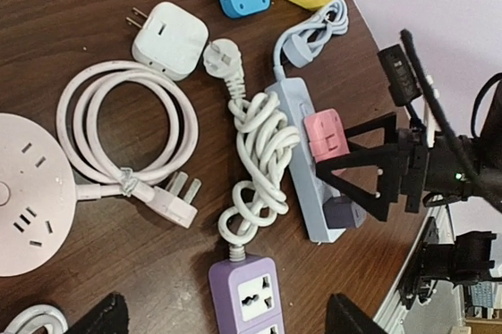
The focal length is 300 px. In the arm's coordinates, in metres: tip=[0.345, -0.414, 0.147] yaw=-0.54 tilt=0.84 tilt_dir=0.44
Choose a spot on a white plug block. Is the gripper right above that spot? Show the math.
White plug block: at (168, 44)
Where the gripper would land: (127, 262)
Error right in the picture ≈ 0.015 m
Error up in the picture ≈ 0.177 m
Picture right, in the arm's axes = (cos(yaw), sin(yaw)) = (cos(-0.54), sin(-0.54)) = (0.858, -0.514)
Picture up, in the arm's axes = (-sin(yaw), cos(yaw)) = (0.514, 0.858)
Move = error right × picture right + error up × picture up = 0.015 × (0.858, -0.514) + 0.177 × (0.514, 0.858) = (0.104, 0.144) m
Goal = tip + move = (0.345, -0.414) + (0.104, 0.144) = (0.449, -0.270) m
Length of the move = √(0.104² + 0.144²) = 0.178 m
Lined up (within 0.02 m)? 0.178 ≥ 0.02, so no
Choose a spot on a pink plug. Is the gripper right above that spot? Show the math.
Pink plug: at (327, 141)
Where the gripper would land: (127, 262)
Error right in the picture ≈ 0.173 m
Error up in the picture ≈ 0.110 m
Picture right, in the arm's axes = (cos(yaw), sin(yaw)) = (cos(-0.54), sin(-0.54)) = (0.858, -0.514)
Picture up, in the arm's axes = (-sin(yaw), cos(yaw)) = (0.514, 0.858)
Move = error right × picture right + error up × picture up = 0.173 × (0.858, -0.514) + 0.110 × (0.514, 0.858) = (0.205, 0.005) m
Goal = tip + move = (0.345, -0.414) + (0.205, 0.005) = (0.550, -0.409) m
Length of the move = √(0.205² + 0.005²) = 0.205 m
Lined up (within 0.02 m)? 0.205 ≥ 0.02, so no
